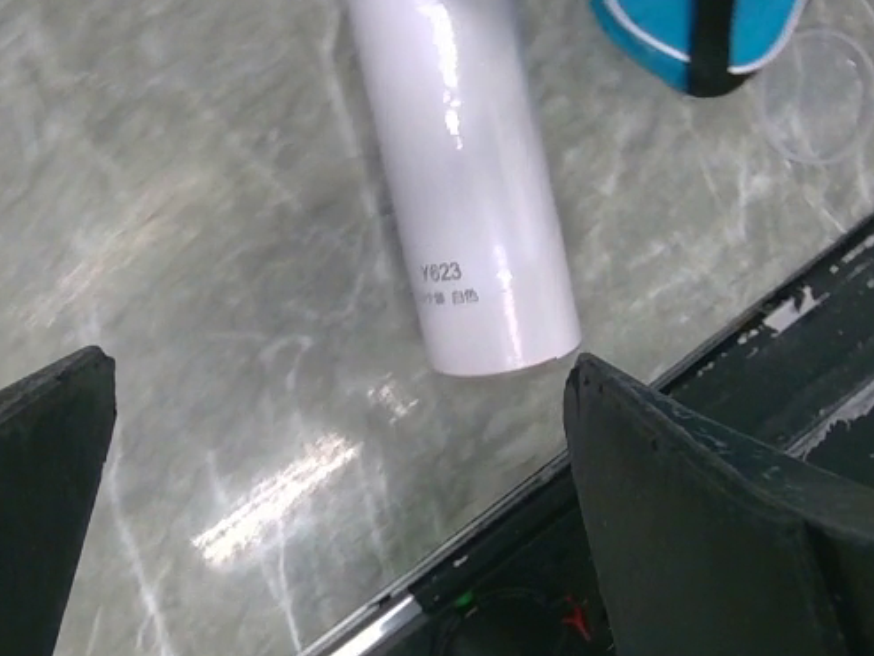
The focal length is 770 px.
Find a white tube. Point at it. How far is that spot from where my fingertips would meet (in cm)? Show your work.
Where the fingertips would meet: at (338, 366), depth ≈ 14.9 cm
White tube: at (431, 31), depth ≈ 25.5 cm
Ahead = object depth − fingertip depth = 25.5 − 14.9 = 10.6 cm
Right of the fingertips ≈ 2.6 cm
Down from the fingertips ≈ -9.9 cm
Distance = √(ahead² + right² + down²) = √(10.6² + 2.6² + (-9.9)²) = 14.7 cm
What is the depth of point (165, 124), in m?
0.330
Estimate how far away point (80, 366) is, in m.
0.132
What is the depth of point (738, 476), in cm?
8.7
